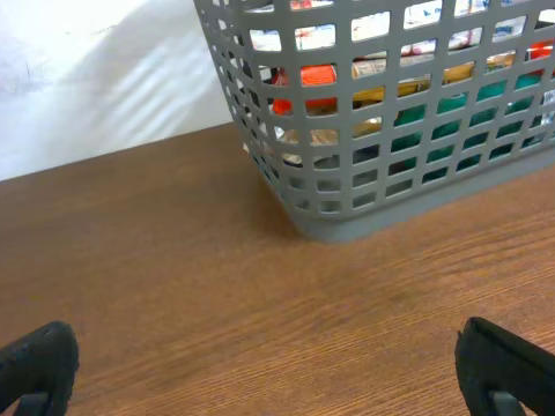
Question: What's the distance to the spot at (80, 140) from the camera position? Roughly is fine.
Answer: 22 inches

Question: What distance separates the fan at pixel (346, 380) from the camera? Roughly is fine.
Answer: I can't find the fan in this picture.

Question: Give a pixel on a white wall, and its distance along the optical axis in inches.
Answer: (43, 80), 20 inches

